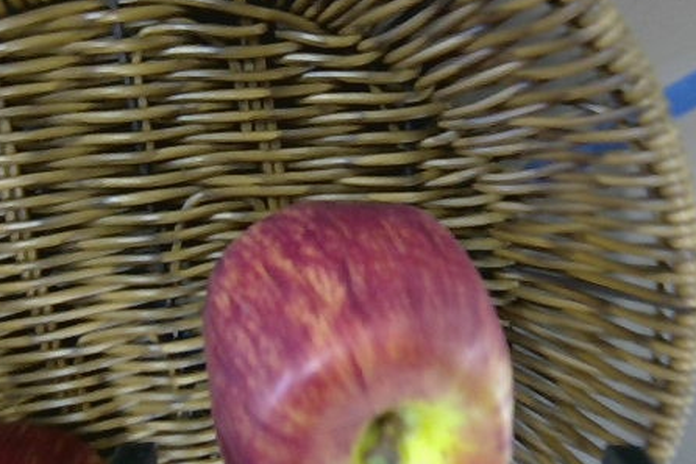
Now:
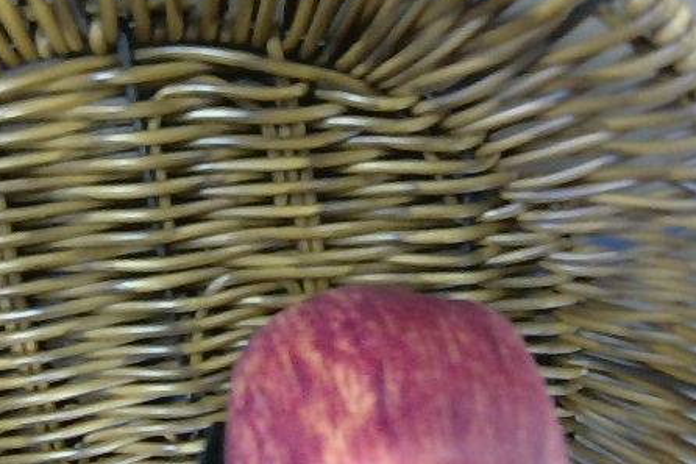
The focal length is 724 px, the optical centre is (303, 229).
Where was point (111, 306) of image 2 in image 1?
[101, 220]
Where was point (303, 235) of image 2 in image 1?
[266, 157]
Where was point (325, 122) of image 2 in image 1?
[283, 58]
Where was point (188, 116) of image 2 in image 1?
[165, 52]
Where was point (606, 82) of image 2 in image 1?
[510, 15]
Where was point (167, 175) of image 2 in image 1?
[148, 103]
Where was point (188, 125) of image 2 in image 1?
[165, 60]
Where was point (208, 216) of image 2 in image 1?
[184, 140]
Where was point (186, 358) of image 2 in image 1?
[167, 266]
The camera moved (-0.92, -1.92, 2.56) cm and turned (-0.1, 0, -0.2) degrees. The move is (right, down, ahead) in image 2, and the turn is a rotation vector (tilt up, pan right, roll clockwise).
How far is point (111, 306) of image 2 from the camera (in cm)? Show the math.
Same point in image 1: (101, 220)
Lens distortion: small
Without the rotation = (101, 220) rotated by (0.1, 0, 0.2) degrees = (101, 218)
Parallax in y = 218 - 306 = -88 px
Pixels from centre = 218 - 229 = -11 px
Depth = (focal length * move down - pixels from centre * move ahead) / parallax = (724 * (-1.92) - (-11) * 2.56) / (-88) = (-1390.08 - (-28.16)) / (-88) = -1361.92 / (-88) = 15.5 cm
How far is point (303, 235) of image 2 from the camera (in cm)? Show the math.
Same point in image 1: (266, 157)
Lens distortion: small
Without the rotation = (266, 157) rotated by (0.1, 0, 0.2) degrees = (266, 156)
Parallax in y = 156 - 235 = -79 px
Pixels from centre = 156 - 229 = -73 px
Depth = (focal length * move down - pixels from centre * move ahead) / parallax = (724 * (-1.92) - (-73) * 2.56) / (-79) = (-1390.08 - (-186.88)) / (-79) = -1203.2 / (-79) = 15.2 cm
